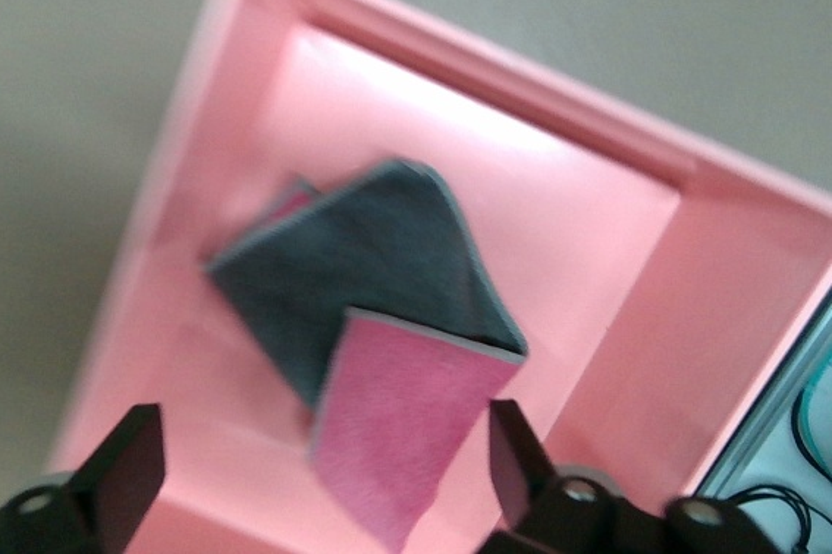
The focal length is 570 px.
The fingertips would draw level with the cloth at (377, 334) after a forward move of 0.136 meters.
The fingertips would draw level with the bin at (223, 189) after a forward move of 0.148 meters.
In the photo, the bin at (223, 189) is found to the left of the gripper.
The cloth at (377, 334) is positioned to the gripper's right.
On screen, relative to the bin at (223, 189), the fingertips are lower.
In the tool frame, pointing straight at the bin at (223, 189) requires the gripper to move up.
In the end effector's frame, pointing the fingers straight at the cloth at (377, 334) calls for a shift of 0.018 meters to the right and 0.025 meters down.
